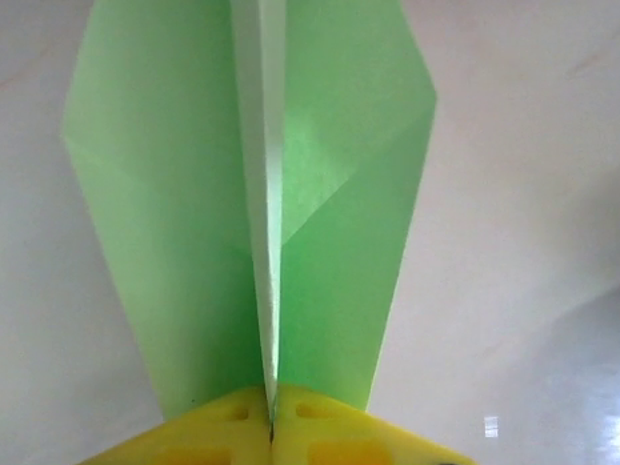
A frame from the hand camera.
How far does the folded paper seen at <338, 205> sit from the point at <606, 181>? Report lengths in centimetres.

13.3 cm

How far does the point at <508, 121> sit from the point at <280, 81>? Report lengths in centimetres.

10.5 cm

How far does the point at <596, 105> sit from the point at <300, 371>? Report lengths in centimetres.

14.0 cm

How far does the point at <530, 413> sit from the point at <130, 357>? Report lengths in centimetres.

12.9 cm

I'd like the distance from the camera to the folded paper seen at <338, 205>. Report lengths in centimetres.

8.3 cm

